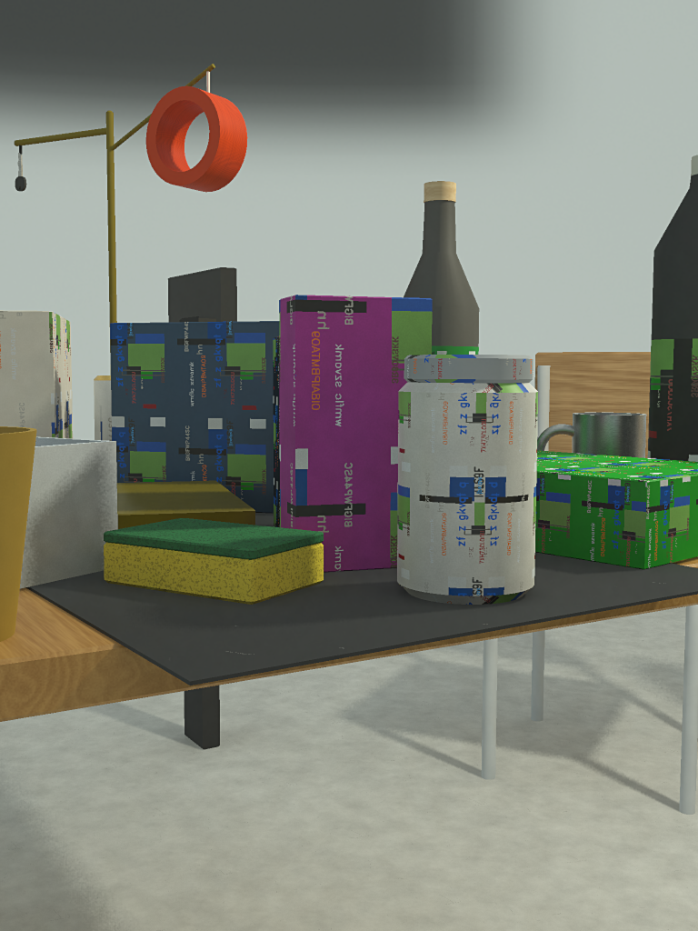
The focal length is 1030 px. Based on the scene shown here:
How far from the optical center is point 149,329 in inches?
36.69

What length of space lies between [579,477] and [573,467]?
5.3cm

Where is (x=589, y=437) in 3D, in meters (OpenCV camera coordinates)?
(0.223, -0.026, 0.959)

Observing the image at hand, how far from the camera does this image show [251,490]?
91.6 cm

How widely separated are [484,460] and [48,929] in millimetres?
1270

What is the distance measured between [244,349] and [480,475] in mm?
410

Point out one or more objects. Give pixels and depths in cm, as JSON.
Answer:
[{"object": "box", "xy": [345, 419], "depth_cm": 64.0}, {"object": "sponge", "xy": [214, 559], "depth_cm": 56.4}]

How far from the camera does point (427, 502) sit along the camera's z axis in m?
0.555

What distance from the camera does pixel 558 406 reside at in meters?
2.323

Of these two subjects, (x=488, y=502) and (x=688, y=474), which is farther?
(x=688, y=474)

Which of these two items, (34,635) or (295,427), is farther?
(295,427)

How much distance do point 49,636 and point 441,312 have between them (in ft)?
1.782

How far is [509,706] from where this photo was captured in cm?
249.4

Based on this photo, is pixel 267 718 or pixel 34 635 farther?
pixel 267 718

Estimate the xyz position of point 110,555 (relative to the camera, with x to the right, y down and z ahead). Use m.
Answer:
(-0.140, 0.052, 0.605)

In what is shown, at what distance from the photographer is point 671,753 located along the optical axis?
7.195ft

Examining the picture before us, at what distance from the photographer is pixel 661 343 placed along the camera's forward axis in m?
0.885

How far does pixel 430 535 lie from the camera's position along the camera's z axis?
1.821 feet
